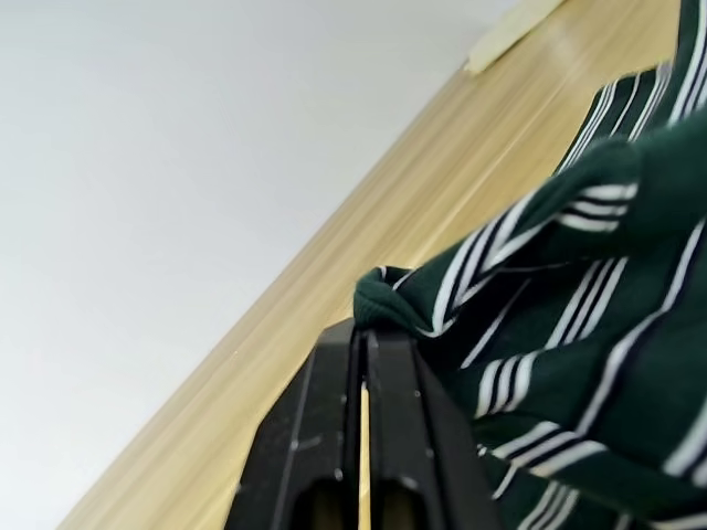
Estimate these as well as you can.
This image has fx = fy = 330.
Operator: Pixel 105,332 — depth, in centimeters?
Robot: 46.6
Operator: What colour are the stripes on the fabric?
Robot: The most noticeable stripes are white.
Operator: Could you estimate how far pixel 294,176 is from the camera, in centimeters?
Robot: 52.5
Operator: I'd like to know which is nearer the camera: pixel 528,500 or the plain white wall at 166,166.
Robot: pixel 528,500
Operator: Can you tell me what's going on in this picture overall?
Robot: A dark two-fingered gripper is at a piece of striped fabric, with its tips right at a fold of the cloth. The fabric is bunched up over a light wood-grain surface, and a plain pale area fills the other side of the tilted view.
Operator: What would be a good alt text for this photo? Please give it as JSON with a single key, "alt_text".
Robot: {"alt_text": "A robot gripper at the folded edge of a striped cloth on a wood-grain surface"}
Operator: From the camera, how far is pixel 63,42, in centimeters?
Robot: 40.9
